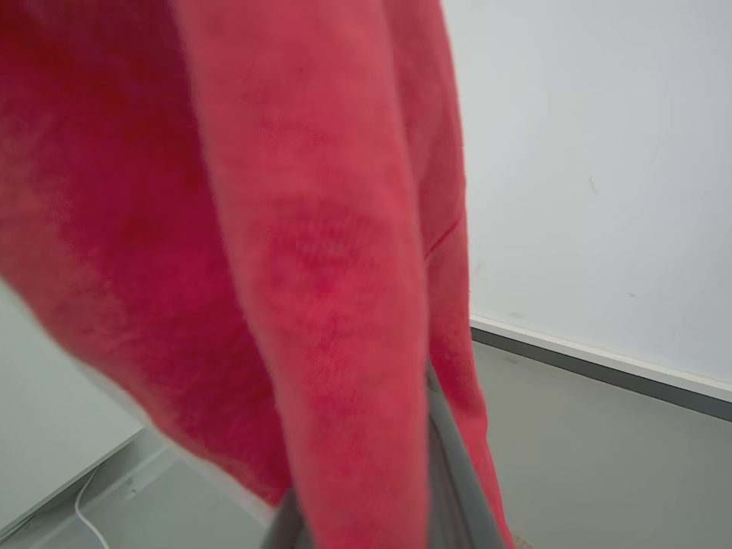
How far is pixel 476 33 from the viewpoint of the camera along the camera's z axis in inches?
22.36

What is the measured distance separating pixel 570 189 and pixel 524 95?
15.8 cm

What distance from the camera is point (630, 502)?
1.492 feet

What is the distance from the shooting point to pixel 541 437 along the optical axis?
1.908 feet

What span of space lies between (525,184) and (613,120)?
0.512ft

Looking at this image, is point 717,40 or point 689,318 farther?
point 689,318

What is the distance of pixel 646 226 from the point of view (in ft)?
1.70

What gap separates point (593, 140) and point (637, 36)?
0.423 feet

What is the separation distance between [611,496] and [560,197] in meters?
0.45

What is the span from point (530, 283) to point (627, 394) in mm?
258

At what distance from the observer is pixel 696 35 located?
39.3 centimetres

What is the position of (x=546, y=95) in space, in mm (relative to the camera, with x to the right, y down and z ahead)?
(261, -259, 537)

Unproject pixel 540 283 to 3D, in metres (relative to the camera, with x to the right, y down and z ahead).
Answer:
(0.331, 0.016, 0.686)

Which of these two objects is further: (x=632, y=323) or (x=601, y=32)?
(x=632, y=323)

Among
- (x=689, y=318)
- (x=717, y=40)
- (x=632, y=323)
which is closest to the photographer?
(x=717, y=40)

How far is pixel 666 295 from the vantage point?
1.760 ft

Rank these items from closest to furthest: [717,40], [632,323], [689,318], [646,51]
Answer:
1. [717,40]
2. [646,51]
3. [689,318]
4. [632,323]

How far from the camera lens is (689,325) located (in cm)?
53.1

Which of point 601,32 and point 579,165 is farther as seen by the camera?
point 579,165

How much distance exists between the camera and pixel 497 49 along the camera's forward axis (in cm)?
55.7

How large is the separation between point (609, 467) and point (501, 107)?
57.7 cm

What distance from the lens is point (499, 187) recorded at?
0.66 m

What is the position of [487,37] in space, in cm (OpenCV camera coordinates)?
(17.9, -34.9, 55.9)
